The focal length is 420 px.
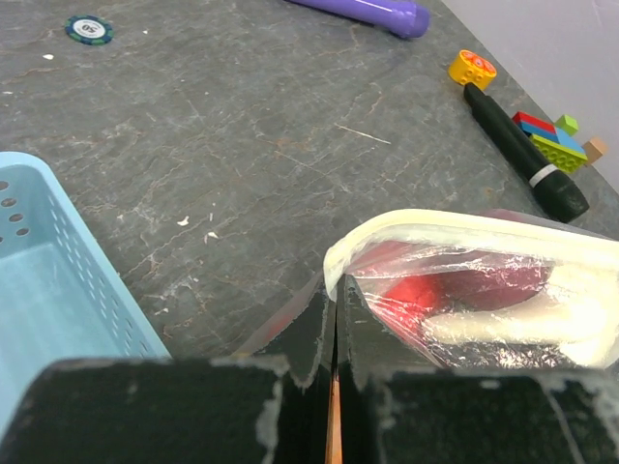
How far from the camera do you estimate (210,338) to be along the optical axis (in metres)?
0.306

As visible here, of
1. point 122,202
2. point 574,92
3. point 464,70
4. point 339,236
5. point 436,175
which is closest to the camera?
point 122,202

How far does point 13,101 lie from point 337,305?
36.8 cm

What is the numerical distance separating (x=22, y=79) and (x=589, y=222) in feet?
2.130

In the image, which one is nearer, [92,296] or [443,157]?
[92,296]

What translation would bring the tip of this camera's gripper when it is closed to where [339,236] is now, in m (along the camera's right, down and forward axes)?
(0.019, -0.015, 0.240)

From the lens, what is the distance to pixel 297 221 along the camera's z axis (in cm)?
38.2

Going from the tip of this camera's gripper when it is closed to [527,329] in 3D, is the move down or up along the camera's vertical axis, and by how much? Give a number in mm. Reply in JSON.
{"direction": "down", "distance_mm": 26}

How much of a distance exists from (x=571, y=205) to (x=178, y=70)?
18.45 inches

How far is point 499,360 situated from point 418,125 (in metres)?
0.386

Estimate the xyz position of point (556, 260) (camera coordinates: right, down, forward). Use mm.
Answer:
(112, 13, 180)

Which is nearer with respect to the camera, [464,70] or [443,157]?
[443,157]

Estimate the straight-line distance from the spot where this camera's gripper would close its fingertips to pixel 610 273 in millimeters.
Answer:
137

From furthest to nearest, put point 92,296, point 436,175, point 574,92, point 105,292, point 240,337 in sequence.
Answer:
point 574,92
point 436,175
point 240,337
point 92,296
point 105,292

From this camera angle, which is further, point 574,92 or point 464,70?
point 574,92

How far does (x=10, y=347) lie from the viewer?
26.5cm

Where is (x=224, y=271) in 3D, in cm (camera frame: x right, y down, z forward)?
(-6.6, 3.1, 33.7)

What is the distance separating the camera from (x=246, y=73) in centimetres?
46.2

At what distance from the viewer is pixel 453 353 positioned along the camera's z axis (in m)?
0.183

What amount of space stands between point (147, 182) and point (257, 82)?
0.178 meters

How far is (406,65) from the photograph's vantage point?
1.903 feet

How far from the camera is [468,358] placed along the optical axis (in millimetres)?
183

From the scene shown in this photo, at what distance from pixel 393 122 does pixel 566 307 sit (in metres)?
0.360

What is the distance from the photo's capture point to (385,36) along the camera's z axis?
23.64 inches

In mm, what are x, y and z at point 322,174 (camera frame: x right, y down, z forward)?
(14, -58, 421)

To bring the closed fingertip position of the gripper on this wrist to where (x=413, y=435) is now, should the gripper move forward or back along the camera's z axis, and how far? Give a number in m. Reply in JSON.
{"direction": "back", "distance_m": 0.119}

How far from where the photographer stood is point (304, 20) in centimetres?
55.2
